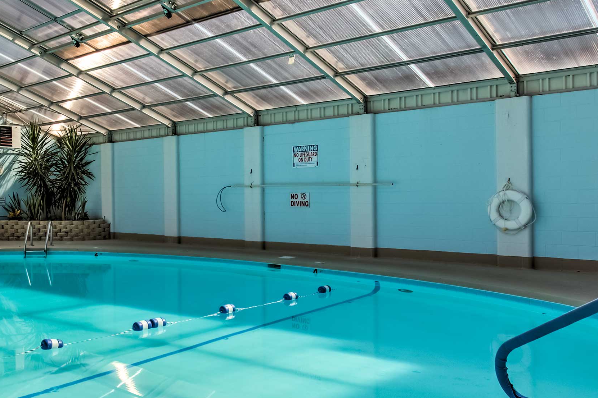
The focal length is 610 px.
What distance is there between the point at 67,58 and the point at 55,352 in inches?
325

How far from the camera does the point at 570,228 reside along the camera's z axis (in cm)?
1056

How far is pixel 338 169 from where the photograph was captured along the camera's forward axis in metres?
12.5

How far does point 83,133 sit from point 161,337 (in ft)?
36.7

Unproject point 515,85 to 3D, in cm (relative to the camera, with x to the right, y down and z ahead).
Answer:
(323, -179, 1085)

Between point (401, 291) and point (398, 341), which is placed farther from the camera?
point (401, 291)

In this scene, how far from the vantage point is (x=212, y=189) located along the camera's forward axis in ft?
46.6

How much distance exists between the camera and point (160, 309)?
25.5 feet

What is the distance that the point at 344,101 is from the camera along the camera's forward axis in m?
12.5

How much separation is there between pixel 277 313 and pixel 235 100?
21.5 feet

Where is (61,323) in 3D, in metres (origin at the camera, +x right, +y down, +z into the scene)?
(-2.74, 1.46, 6.65)

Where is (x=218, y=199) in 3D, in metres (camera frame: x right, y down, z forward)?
(-1.92, 0.01, 14.11)

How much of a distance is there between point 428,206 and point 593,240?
8.04ft

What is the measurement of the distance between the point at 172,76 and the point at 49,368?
850 cm

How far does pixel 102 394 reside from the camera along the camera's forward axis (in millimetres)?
4448

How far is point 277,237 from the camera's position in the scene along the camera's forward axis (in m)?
13.4

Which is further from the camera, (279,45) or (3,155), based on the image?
(3,155)

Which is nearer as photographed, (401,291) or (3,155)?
(401,291)

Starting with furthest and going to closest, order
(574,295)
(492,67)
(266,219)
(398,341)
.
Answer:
(266,219) > (492,67) > (574,295) > (398,341)

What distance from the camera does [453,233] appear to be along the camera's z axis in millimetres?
11492

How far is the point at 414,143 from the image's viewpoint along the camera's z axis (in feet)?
38.7

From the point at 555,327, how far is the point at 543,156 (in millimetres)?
8216

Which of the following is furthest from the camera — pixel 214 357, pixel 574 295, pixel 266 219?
pixel 266 219
